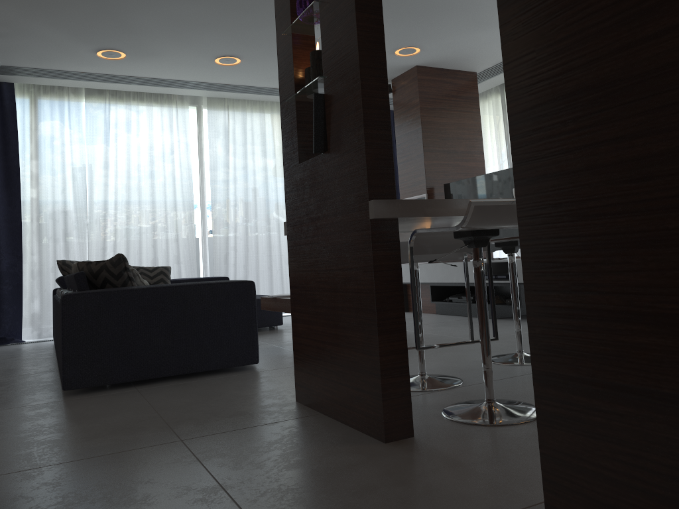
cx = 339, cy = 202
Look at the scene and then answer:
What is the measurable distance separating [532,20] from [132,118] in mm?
5860

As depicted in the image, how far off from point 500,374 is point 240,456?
4.67 feet

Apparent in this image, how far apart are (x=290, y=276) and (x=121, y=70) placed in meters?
4.04

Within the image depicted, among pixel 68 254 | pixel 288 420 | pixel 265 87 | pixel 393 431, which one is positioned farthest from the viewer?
pixel 265 87

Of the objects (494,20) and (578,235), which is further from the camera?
(494,20)

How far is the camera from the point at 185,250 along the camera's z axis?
651 centimetres

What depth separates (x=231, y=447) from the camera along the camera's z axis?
6.18 feet

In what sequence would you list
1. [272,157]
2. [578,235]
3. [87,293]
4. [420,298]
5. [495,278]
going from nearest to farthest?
[578,235], [420,298], [87,293], [495,278], [272,157]

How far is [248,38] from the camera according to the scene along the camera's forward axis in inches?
200

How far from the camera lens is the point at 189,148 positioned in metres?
6.65

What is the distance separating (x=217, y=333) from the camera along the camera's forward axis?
3211mm

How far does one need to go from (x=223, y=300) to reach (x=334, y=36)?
5.69ft

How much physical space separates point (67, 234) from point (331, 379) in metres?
4.69

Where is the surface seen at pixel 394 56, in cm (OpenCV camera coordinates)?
(54, -144, 576)

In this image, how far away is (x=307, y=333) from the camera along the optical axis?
235cm

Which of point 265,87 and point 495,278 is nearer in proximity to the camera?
point 495,278

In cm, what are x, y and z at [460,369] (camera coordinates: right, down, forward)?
(60, 84, 292)

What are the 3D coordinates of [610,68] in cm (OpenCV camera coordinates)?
(50, -25, 109)

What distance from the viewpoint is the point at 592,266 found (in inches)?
44.3

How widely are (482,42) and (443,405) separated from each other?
4125 millimetres

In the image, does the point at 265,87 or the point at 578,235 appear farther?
the point at 265,87

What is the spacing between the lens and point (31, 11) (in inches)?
170

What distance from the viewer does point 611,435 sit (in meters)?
1.09
